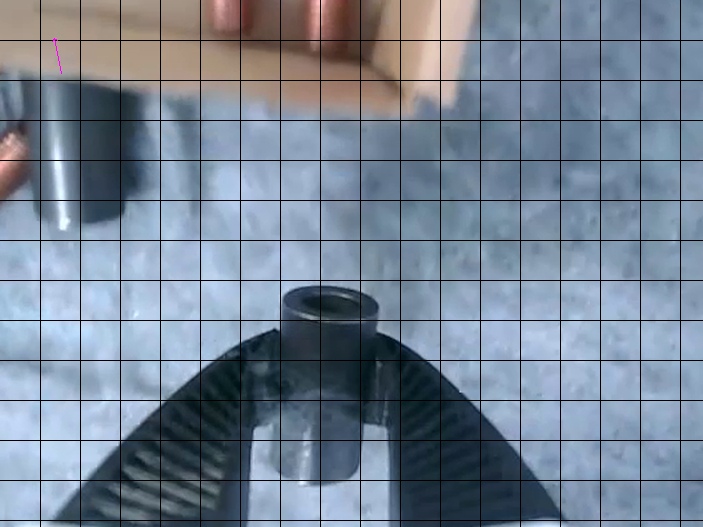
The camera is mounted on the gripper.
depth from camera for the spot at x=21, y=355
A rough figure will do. 163 millimeters
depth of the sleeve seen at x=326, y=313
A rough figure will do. 115 millimeters
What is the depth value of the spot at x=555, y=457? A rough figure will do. 168 millimeters
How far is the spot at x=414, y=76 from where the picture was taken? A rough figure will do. 94 millimeters
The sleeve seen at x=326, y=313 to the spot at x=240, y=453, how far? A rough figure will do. 30 millimeters
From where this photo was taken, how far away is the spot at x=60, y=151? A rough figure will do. 126 millimeters
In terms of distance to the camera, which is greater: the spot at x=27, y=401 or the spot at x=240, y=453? The spot at x=27, y=401
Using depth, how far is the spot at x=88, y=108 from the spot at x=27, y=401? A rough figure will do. 90 millimeters
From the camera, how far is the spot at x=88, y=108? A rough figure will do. 126 millimeters
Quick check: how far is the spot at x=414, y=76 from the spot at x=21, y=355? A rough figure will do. 132 millimeters
